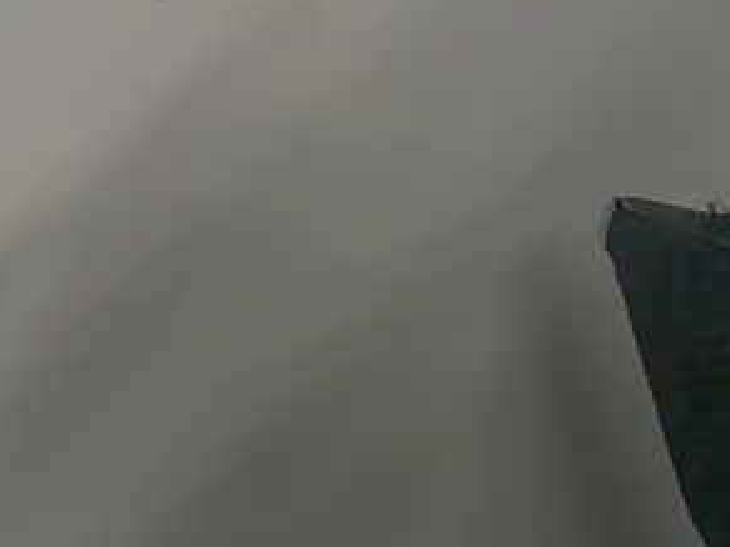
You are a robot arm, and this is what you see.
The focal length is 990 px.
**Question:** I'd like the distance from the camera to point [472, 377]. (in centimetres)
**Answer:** Approximately 11.9 cm.

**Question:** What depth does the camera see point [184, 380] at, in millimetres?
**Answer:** I'd say 123 mm.

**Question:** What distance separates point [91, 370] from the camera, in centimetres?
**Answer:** Roughly 12.4 cm from the viewpoint.

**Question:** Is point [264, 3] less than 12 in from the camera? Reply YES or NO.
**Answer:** YES.

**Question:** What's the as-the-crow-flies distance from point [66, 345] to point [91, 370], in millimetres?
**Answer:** My estimate is 5 mm.

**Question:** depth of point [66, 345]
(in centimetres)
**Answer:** 12.5 cm from the camera.

